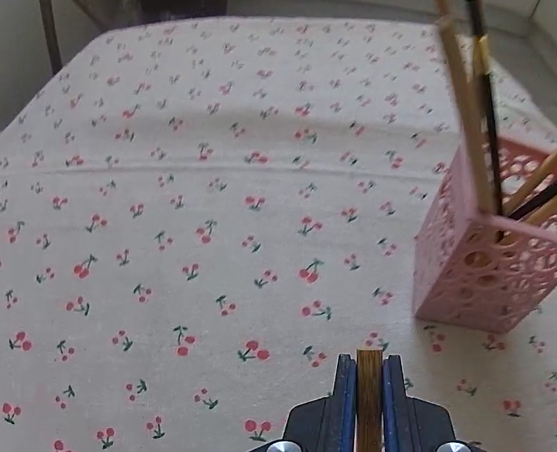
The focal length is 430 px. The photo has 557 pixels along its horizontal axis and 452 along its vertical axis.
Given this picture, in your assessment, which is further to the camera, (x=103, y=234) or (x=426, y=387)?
(x=103, y=234)

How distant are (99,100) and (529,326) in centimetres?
41.5

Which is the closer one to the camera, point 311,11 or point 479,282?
point 479,282

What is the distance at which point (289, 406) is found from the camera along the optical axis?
0.731 feet

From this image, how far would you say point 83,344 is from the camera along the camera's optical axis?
9.41 inches

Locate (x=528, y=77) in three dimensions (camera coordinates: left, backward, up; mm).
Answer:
(-664, -1005, 431)

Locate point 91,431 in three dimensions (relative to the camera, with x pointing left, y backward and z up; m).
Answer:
(0.110, -0.208, -0.109)

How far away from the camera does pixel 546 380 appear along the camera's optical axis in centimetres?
23.1

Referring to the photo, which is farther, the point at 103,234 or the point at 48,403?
the point at 103,234

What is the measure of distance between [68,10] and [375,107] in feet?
2.40

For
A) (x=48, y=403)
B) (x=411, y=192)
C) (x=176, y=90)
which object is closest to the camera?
(x=48, y=403)

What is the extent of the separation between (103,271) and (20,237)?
0.08m

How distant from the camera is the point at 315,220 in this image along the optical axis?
0.997 feet

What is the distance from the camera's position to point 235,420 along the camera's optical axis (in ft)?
0.71

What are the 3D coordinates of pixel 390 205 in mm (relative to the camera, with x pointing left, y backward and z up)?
(-83, -316, 16)

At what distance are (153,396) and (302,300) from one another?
0.352ft

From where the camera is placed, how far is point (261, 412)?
0.724ft

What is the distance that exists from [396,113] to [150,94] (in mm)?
227

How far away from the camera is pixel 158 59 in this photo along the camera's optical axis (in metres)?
0.42

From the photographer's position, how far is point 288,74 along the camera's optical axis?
0.40 meters

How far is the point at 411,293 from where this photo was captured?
0.883 feet

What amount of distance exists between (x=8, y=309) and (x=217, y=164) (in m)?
0.19

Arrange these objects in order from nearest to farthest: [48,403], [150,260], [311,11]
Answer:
[48,403] < [150,260] < [311,11]
